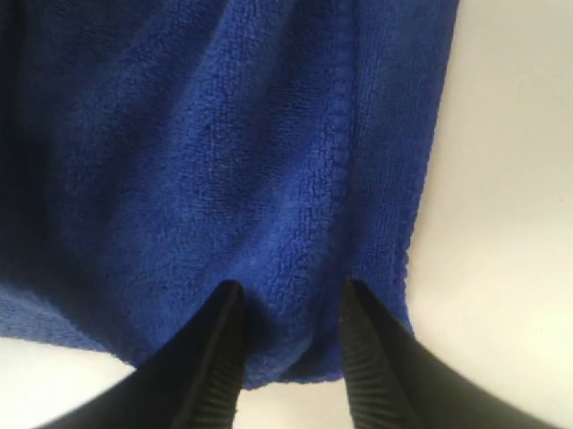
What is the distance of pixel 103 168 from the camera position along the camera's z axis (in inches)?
5.17

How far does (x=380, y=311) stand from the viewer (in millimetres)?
96

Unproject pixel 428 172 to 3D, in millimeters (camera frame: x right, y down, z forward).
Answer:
(46, -7, 142)

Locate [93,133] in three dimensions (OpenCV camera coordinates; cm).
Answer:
(-5.5, -1.7, 12.7)

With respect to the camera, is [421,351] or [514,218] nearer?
[421,351]

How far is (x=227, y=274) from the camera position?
0.131m

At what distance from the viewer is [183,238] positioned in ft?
0.439

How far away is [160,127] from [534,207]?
0.119m

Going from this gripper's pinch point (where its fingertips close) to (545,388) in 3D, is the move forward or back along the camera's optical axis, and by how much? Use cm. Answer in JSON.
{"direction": "forward", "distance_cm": 3.0}

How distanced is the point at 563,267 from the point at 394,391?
0.106m

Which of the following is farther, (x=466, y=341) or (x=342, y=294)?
(x=466, y=341)

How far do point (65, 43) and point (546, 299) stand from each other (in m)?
0.167

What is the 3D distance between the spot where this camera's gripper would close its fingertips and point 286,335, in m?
0.007

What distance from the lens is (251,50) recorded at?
11.8cm

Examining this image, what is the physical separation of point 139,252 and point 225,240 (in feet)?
0.090

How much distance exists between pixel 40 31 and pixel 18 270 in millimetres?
67

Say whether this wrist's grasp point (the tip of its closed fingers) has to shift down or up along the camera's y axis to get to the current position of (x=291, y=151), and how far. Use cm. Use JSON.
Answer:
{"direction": "up", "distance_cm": 4.4}

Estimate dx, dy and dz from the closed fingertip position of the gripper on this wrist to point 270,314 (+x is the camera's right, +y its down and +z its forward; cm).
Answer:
(-0.6, 0.1, 0.0)

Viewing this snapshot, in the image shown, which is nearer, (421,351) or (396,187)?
(421,351)

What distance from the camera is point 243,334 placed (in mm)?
112

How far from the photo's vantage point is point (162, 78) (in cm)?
12.7

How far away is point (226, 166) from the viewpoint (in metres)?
0.126

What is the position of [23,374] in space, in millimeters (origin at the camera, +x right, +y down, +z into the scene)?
(-102, 70, 174)

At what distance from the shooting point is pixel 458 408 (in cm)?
6.3

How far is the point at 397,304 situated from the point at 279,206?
50 millimetres
